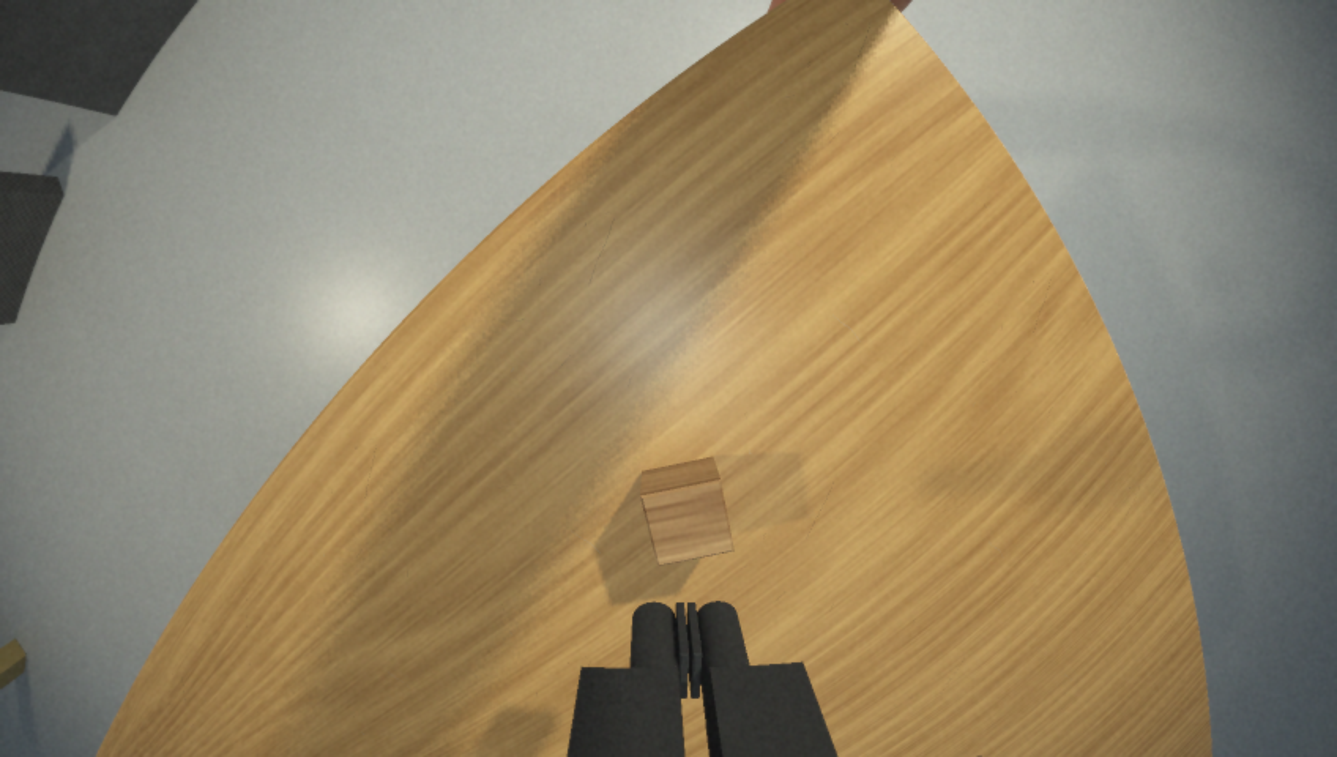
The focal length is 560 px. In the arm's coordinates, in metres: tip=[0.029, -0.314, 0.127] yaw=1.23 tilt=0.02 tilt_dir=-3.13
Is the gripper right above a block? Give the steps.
Block: pixel (686, 511)
Going straight down, the gripper lands at: (676, 524)
Gap right in the picture ~ 0.004 m
Gap up in the picture ~ 0.006 m
Picture right, in the arm's axes = (cos(yaw), sin(yaw)) = (cos(1.23), sin(1.23)) = (0.334, 0.942)
Picture up, in the arm's axes = (-sin(yaw), cos(yaw)) = (-0.942, 0.334)
Move = gap right * picture right + gap up * picture up = 0.004 * (0.334, 0.942) + 0.006 * (-0.942, 0.334) = (-0.004, 0.006) m
Target = tip + move = (0.029, -0.314) + (-0.004, 0.006) = (0.025, -0.308) m
Length of the move = sqrt((-0.004)**2 + 0.006**2) = 0.007 m
Lined up (within 0.02 m)? 0.007 < 0.02, so yes
